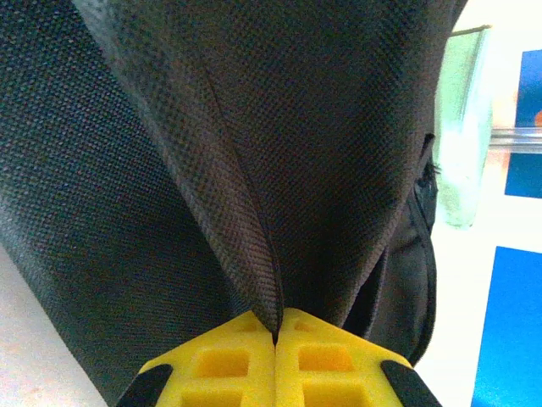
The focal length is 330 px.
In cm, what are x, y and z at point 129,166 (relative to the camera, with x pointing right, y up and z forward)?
(-4.0, 1.0, 9.4)

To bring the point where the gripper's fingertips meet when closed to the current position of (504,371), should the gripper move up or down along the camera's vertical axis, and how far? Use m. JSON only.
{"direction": "down", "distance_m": 0.291}

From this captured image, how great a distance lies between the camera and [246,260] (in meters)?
0.079

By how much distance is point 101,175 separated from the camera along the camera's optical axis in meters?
0.092

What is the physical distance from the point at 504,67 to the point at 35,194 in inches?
26.23

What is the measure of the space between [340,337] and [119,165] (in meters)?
0.073

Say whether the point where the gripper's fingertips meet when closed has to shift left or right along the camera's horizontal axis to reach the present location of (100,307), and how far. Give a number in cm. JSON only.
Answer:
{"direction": "left", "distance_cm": 5.5}

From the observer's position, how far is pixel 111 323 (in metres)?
0.106

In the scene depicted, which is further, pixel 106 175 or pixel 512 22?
pixel 512 22

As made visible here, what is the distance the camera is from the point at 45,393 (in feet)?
0.437

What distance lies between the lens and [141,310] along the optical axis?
0.109 m

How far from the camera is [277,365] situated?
0.208 ft

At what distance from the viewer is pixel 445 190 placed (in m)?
0.466

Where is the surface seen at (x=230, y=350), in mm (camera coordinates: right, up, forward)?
(-9, -32, 71)

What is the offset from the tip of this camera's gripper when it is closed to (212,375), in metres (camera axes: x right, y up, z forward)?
(-0.014, -0.001, -0.025)

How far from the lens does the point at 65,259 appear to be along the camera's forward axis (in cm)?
9.4

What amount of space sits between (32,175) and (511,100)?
75.3 cm

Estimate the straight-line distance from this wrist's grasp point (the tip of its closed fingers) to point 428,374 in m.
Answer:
0.760

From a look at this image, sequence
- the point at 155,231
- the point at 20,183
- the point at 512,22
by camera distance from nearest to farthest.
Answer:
1. the point at 20,183
2. the point at 155,231
3. the point at 512,22

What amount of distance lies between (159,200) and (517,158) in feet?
2.757

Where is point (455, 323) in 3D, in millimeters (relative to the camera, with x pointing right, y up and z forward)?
(386, -256, 694)

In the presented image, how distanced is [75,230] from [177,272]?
33 mm

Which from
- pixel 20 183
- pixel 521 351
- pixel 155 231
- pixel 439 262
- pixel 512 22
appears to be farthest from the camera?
pixel 439 262

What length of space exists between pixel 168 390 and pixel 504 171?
852 mm

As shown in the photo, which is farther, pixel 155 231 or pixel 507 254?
pixel 507 254

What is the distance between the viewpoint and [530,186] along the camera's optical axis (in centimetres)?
68.8

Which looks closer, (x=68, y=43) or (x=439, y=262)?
(x=68, y=43)
